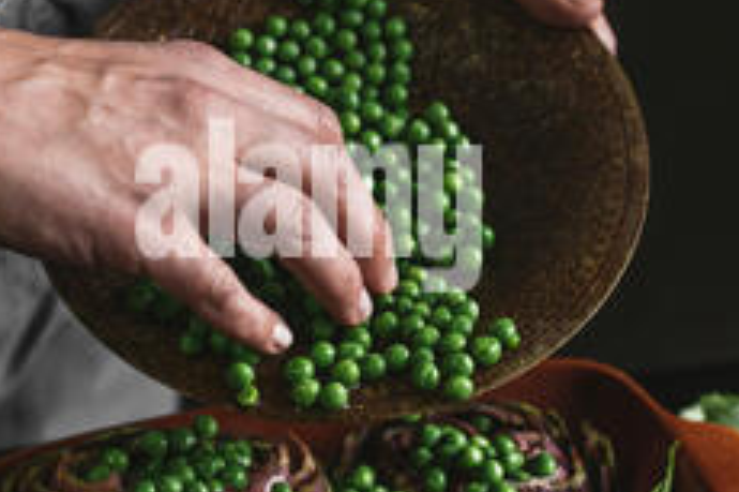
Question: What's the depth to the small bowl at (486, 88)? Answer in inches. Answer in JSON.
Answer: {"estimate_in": 32.1}

